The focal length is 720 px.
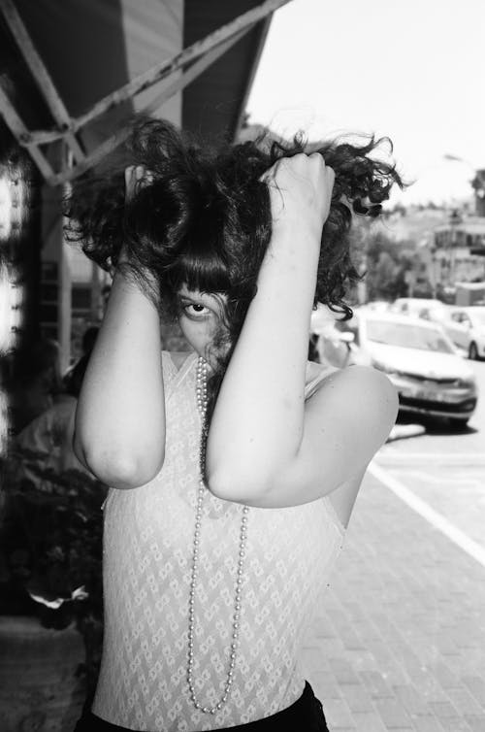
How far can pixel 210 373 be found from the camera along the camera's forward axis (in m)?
1.27

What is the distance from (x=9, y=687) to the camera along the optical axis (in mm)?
2486

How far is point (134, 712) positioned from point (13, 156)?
3348 millimetres

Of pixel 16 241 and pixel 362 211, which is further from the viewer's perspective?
pixel 16 241

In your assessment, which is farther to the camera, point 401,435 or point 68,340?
point 401,435

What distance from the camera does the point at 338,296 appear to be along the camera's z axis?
1.37 metres

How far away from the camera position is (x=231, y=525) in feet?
3.68

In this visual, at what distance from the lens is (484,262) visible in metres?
75.9

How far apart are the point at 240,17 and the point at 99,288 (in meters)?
7.74

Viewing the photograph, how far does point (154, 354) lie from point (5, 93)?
9.94 ft

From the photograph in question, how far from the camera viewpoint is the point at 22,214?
4074mm

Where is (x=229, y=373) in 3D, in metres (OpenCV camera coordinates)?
(-0.02, 0.01, 1.01)

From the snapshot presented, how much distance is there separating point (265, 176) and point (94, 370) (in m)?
0.40

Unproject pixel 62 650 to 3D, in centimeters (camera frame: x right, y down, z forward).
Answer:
(-63, 99, 251)

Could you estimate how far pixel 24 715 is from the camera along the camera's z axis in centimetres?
251

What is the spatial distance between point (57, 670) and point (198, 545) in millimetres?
1720

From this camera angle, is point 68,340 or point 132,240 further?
point 68,340

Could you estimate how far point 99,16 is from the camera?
3.84 metres

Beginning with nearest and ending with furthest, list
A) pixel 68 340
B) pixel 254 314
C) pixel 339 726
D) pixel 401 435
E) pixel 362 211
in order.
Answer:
1. pixel 254 314
2. pixel 362 211
3. pixel 339 726
4. pixel 68 340
5. pixel 401 435

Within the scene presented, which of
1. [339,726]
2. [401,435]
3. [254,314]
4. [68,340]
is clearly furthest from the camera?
[401,435]

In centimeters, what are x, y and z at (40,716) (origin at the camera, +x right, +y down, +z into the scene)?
(-71, 123, 253)

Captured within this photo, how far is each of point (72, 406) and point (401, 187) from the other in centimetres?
257

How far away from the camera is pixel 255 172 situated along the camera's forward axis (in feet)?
3.73
